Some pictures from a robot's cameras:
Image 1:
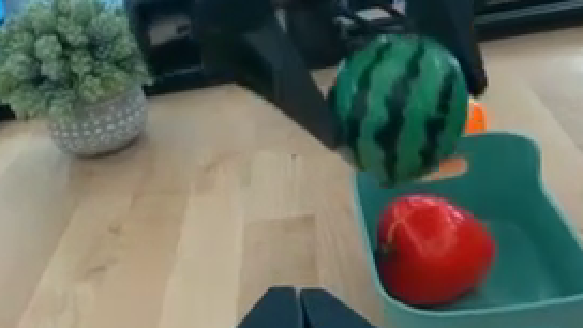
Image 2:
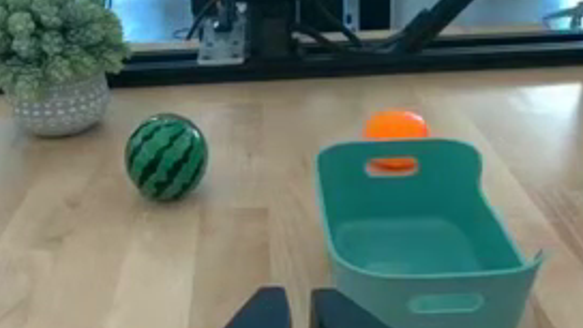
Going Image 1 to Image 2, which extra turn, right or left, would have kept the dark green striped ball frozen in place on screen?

left

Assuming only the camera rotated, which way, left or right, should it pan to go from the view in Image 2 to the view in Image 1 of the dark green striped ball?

left

